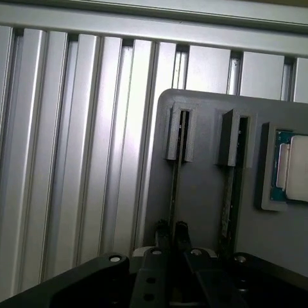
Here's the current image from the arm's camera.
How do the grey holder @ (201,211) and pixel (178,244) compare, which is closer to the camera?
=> pixel (178,244)
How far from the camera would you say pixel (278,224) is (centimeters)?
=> 17
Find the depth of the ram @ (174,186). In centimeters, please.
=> 17
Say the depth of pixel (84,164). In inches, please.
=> 7
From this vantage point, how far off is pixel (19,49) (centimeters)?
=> 18
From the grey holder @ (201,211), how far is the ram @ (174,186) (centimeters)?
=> 3
